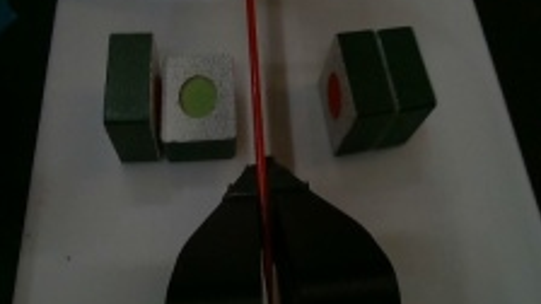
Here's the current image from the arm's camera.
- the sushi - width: 0.03 meters.
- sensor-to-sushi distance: 0.16 meters.
